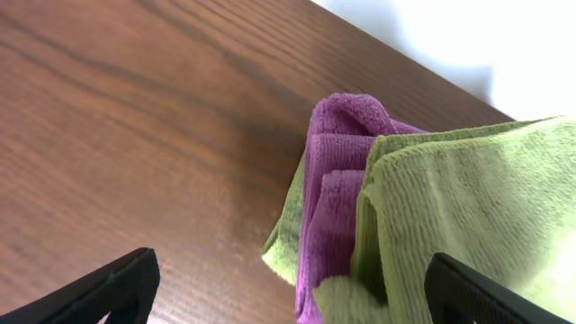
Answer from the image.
Operator: The magenta cloth at (351, 120): still ahead of the fingertips after they advance 2 inches in the direction they face? Return a boolean.
Robot: true
Operator: Tell me whether the hand should shift up or down, as the wrist camera sees it, to point at the magenta cloth at (351, 120).
Robot: up
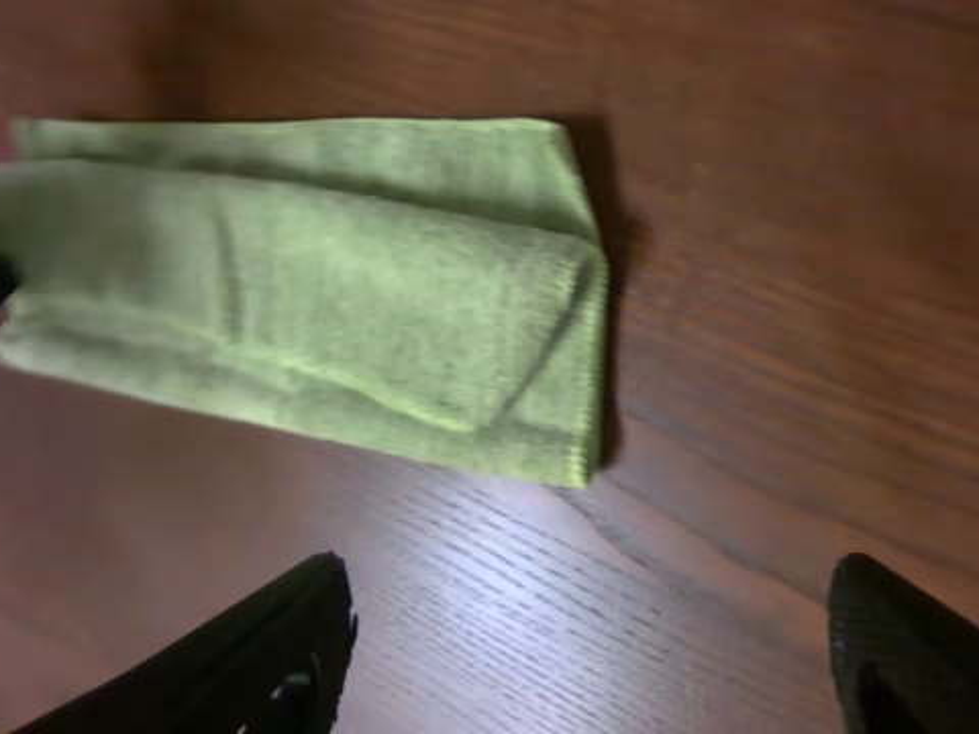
Operator: The cloth at (323, 278): still ahead of the fingertips after they advance 10 inches in the direction they face? Return a boolean.
Robot: false
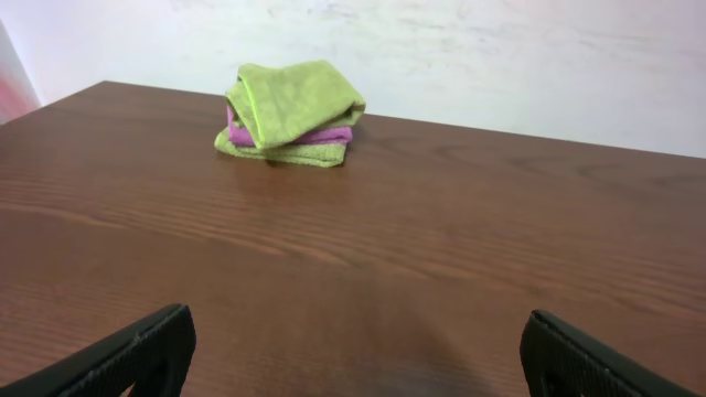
Operator: The magenta cloth at (339, 133): still ahead of the fingertips after they advance 30 inches in the direction they face? Return a boolean.
Robot: false
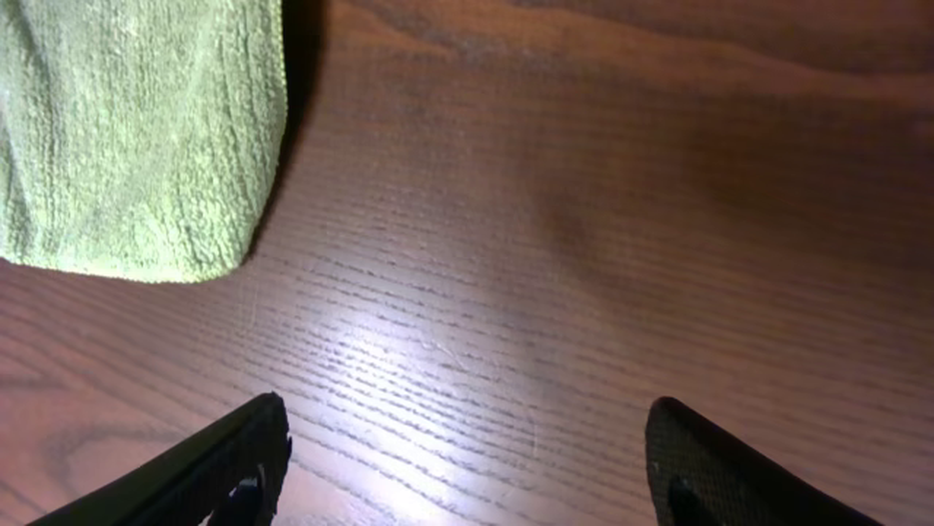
Operator: The cloth at (143, 79): still ahead of the fingertips after they advance 13 inches in the direction they face? Return a boolean.
Robot: false
